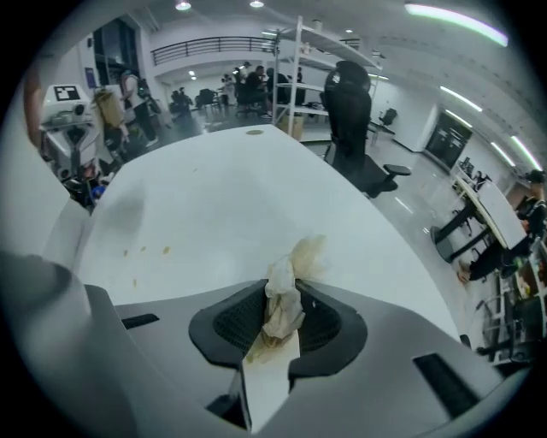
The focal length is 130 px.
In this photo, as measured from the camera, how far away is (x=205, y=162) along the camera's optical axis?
0.808 ft

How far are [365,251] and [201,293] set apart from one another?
0.187m

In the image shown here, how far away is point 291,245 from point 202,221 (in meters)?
0.116

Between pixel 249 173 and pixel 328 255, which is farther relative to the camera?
pixel 249 173

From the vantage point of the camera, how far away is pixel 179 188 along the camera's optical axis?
0.194m

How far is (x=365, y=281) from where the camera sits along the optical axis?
117 mm

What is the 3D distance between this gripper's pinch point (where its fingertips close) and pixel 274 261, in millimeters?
25

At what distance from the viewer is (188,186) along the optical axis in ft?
0.647

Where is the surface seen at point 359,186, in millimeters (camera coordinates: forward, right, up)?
(774, 535, 220)

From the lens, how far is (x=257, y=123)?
2.418 meters

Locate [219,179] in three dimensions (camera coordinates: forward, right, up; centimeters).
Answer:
(21.0, -10.5, 7.0)

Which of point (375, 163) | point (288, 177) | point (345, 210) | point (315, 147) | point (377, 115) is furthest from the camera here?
point (377, 115)

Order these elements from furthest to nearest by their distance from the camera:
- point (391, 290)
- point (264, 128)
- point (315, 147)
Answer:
point (315, 147) → point (264, 128) → point (391, 290)

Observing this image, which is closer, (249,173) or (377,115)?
(249,173)

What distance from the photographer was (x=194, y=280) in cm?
11.1

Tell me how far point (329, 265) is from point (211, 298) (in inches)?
5.11

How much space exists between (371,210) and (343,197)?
0.051m

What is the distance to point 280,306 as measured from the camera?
0.088 meters

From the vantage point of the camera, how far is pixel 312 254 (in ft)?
0.383

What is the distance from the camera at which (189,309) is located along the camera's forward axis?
0.101 meters

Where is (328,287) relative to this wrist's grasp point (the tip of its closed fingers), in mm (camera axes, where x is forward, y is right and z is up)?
(15, 58, -18)

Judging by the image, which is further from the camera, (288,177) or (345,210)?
(288,177)

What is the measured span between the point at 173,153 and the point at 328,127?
359.4 cm

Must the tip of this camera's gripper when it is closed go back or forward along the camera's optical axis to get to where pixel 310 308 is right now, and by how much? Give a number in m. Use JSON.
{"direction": "back", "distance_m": 0.029}

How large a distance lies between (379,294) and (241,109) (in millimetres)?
4047

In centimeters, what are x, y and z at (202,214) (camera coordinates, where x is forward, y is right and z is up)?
(16.2, -10.5, 0.6)

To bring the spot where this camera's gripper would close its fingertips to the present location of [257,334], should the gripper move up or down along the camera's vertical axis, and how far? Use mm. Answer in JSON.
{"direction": "down", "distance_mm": 39}
